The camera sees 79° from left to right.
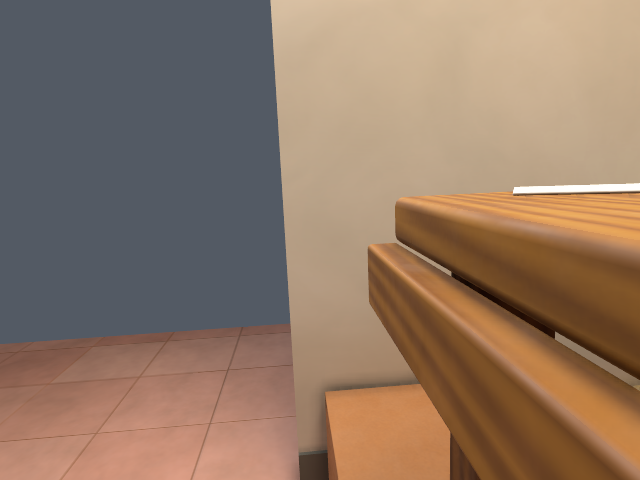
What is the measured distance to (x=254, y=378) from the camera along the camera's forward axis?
153.7cm

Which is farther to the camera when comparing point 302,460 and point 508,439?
point 302,460

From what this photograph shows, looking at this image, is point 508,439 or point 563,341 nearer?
point 508,439

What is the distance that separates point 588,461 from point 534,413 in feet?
0.080

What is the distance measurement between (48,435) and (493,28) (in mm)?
1694

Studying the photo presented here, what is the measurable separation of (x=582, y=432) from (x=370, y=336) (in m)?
0.811

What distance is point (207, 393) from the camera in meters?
1.443

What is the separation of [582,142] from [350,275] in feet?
1.973

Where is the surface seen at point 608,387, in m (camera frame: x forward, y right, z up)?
(0.130, 0.097, -0.050)

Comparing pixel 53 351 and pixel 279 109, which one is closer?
pixel 279 109

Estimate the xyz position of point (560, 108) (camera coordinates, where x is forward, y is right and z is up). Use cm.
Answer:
(85.3, 53.1, 29.1)

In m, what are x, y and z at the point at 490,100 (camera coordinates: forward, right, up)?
(0.840, 0.371, 0.303)

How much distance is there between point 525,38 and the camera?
825mm

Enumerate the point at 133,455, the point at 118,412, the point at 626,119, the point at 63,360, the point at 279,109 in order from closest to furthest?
1. the point at 279,109
2. the point at 626,119
3. the point at 133,455
4. the point at 118,412
5. the point at 63,360

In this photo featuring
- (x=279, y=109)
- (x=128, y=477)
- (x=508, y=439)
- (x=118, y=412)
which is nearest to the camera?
(x=508, y=439)

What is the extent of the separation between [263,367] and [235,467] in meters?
0.569

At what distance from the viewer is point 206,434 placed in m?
1.208

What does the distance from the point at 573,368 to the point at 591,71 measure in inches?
37.72

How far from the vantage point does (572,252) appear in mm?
152

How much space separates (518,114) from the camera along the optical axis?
2.785 ft

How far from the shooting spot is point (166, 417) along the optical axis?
4.286 feet

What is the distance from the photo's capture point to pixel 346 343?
0.902 meters

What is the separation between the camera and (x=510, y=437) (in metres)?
0.149
